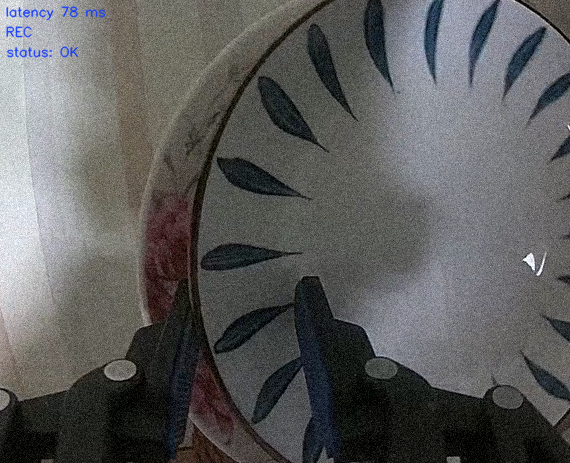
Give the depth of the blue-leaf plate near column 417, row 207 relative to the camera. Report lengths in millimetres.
148
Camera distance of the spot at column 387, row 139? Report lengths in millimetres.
140
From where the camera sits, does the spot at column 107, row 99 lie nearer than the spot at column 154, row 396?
nope
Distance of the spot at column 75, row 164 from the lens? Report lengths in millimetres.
155
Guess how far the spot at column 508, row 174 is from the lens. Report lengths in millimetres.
150
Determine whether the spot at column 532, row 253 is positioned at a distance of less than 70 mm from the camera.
nope
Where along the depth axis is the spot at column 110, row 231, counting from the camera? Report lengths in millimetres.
161
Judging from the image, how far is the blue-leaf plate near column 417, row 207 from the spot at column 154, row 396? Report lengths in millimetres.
112
